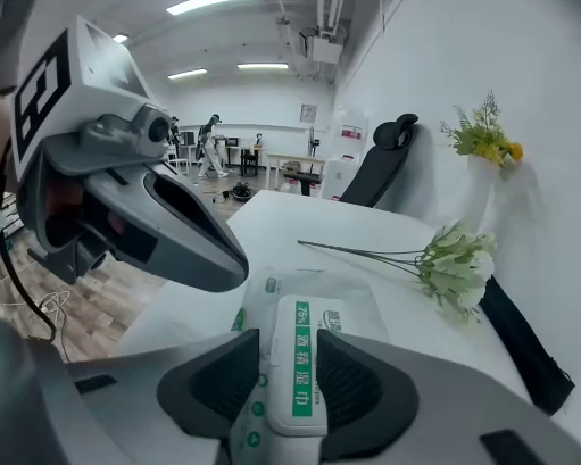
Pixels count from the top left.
closer to camera: the spot at 205,187 or the spot at 176,287? The spot at 176,287 is nearer the lens.
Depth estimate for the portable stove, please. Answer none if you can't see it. none
How far would I have to move to get from the spot at 423,194 to the spot at 218,175 in a straight line? 4.728 meters
Point to the lid, then give the depth in m. Answer none if you can't see it. 297,360, 0.093 meters
